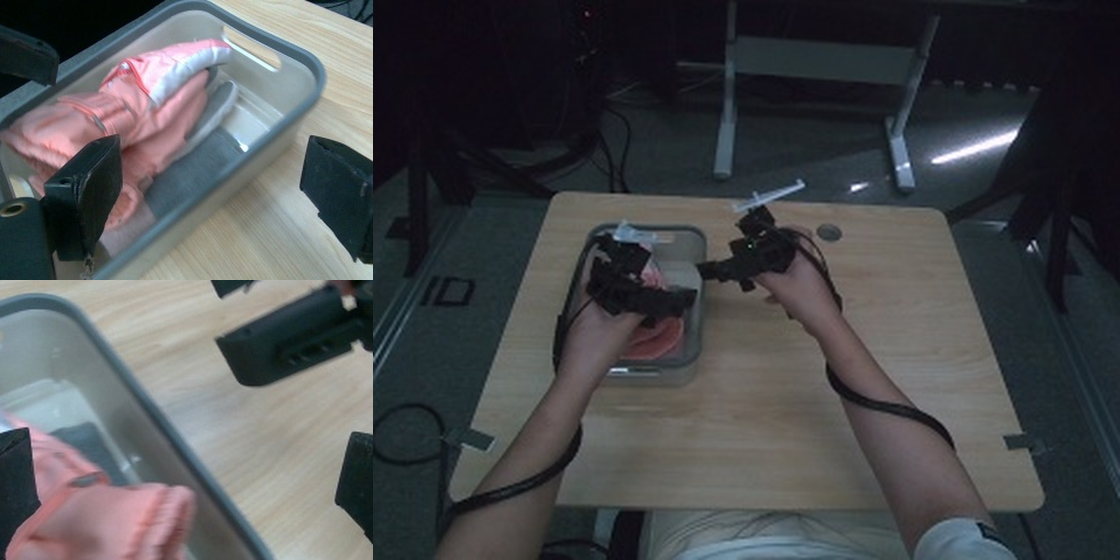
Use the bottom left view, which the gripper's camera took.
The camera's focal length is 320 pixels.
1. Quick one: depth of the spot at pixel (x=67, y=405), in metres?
0.28 metres
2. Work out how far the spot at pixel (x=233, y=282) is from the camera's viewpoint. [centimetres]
18 centimetres
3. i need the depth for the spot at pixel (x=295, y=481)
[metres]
0.30 metres
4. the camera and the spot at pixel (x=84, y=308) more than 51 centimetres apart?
no
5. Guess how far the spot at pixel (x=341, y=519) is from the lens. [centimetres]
28 centimetres
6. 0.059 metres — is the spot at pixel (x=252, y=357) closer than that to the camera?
no
